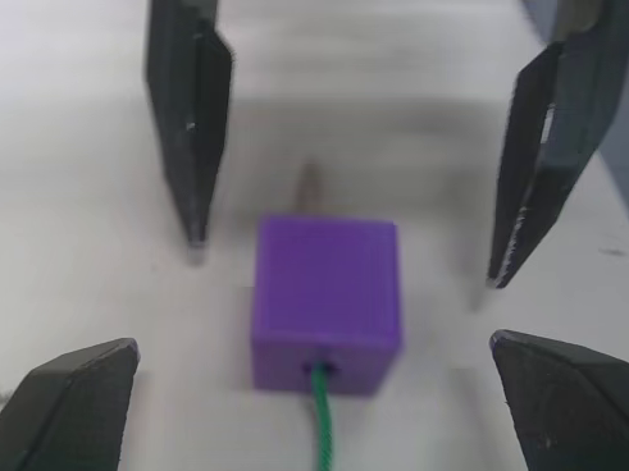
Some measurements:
How wide must the gripper open to fit around the purple block? Answer in millimeters. No need to be exact. Digits only. -> 28
